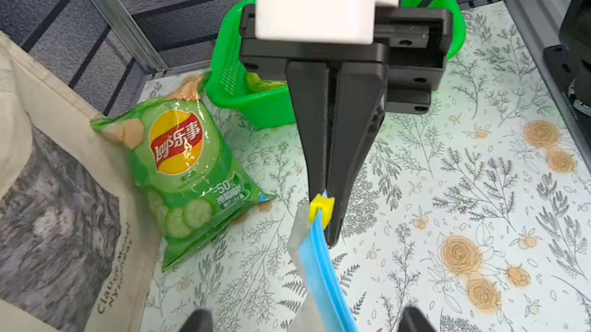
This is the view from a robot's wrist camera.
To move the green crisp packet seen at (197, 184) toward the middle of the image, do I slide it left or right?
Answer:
right
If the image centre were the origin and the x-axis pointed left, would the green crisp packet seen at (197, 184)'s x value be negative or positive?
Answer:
positive
